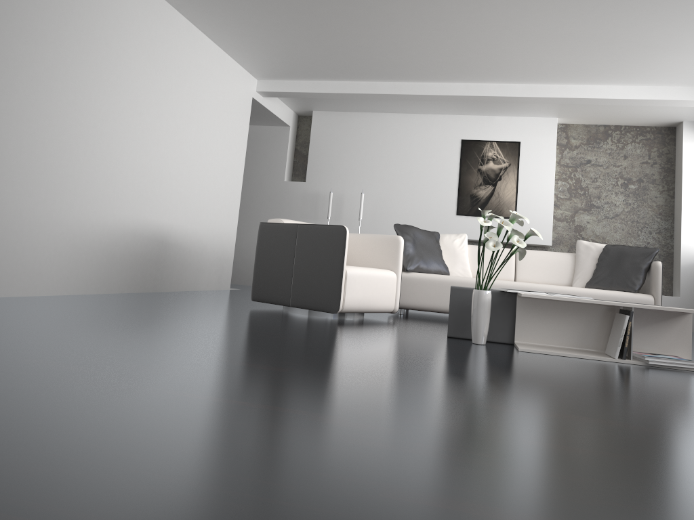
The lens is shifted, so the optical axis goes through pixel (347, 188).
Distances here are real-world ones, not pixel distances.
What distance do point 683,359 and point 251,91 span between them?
207 inches

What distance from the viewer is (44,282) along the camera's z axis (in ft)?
12.9

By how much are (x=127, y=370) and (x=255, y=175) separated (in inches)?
264

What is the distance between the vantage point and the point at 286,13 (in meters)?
5.19

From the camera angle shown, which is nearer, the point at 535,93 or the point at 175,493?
the point at 175,493

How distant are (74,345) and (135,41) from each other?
3.21 metres

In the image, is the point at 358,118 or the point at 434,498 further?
the point at 358,118

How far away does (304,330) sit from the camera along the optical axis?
11.0ft

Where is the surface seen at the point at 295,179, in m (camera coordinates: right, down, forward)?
(-0.75, -0.13, 8.58)

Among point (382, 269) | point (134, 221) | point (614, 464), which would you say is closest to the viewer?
point (614, 464)

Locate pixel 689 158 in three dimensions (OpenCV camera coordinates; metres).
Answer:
(4.12, -0.36, 7.17)

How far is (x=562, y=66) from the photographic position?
5.80m

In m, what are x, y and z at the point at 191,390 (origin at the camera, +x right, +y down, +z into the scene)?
(-0.42, 0.55, 1.62)

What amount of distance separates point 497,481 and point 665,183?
7353mm

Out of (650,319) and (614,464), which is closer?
(614,464)

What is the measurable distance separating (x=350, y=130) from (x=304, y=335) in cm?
534

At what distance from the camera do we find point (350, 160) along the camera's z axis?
26.7 ft

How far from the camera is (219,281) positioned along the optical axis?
6487 mm

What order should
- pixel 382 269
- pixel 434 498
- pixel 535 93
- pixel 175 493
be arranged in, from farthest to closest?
pixel 535 93
pixel 382 269
pixel 434 498
pixel 175 493

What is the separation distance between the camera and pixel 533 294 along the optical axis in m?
3.54

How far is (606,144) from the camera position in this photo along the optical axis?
25.2ft

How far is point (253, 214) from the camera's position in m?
8.34

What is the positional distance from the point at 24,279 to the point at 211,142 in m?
2.65
